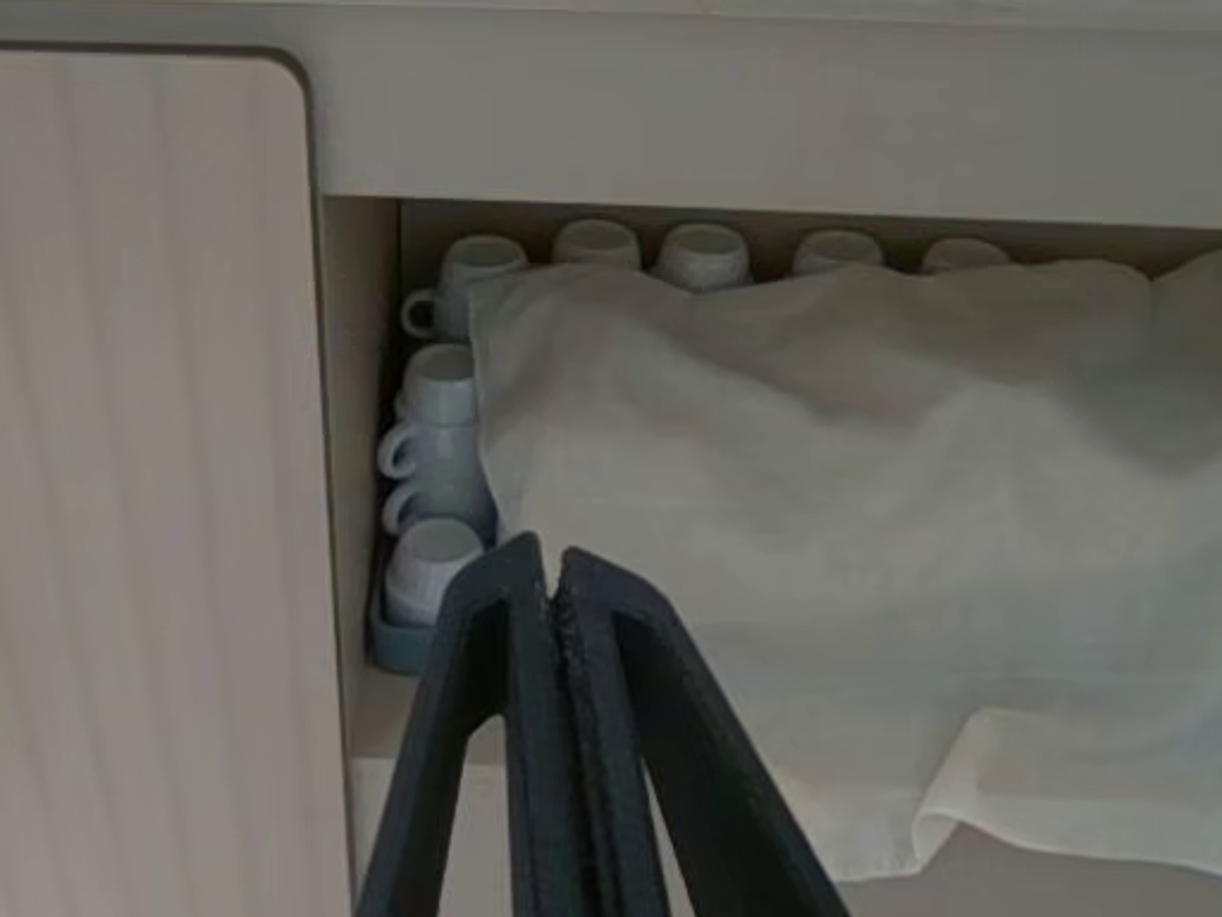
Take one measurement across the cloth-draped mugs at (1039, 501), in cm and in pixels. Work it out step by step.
True span ~ 38.0 cm
Edge pixels: (1032, 848), (1045, 263)
Span in pixels = sqrt((1045 - 1032)**2 + (848 - 263)**2) = 585 px
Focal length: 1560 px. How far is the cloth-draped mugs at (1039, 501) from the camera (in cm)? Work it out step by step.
Distance from the camera = focal length * true span / span in pixels = 1560 * 38.0 / 585 = 101.3 cm
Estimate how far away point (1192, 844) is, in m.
0.969
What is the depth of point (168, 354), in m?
0.804
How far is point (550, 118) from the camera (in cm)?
71.5
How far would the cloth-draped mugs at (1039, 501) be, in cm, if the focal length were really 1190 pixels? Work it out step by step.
Distance from the camera = focal length * true span / span in pixels = 1190 * 38.0 / 585 = 77.3 cm
